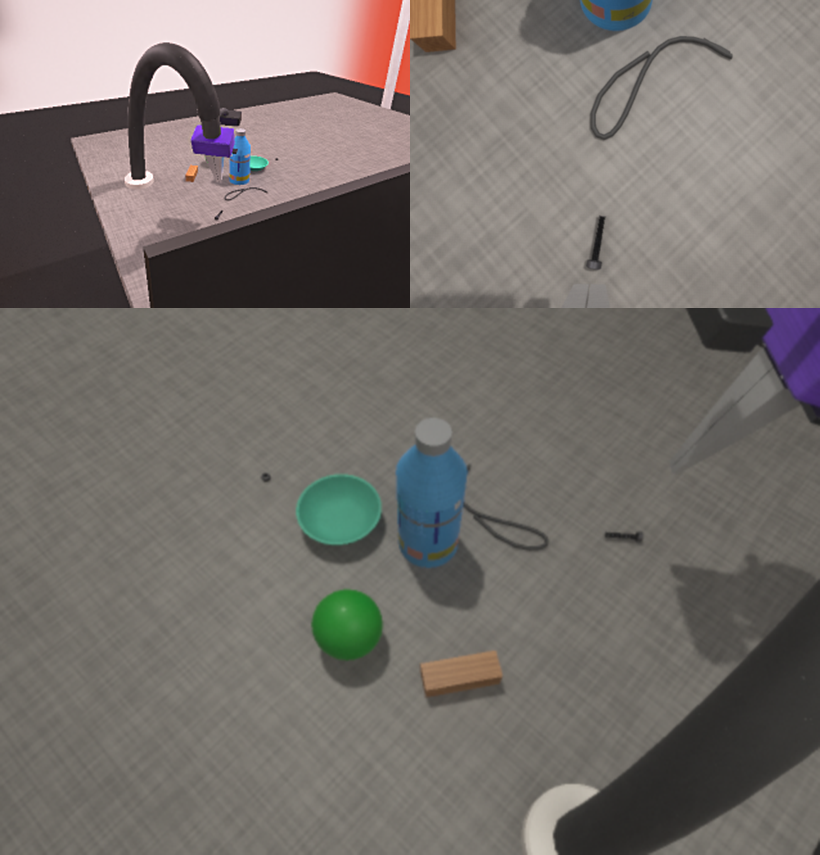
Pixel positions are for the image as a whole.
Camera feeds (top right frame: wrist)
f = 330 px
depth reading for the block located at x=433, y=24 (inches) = 10.3
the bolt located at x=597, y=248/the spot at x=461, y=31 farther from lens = spot at x=461, y=31
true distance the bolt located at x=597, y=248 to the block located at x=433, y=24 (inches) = 8.6
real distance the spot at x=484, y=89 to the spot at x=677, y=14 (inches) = 7.1
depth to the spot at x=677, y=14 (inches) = 11.4
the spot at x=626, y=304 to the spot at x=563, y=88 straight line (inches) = 7.0
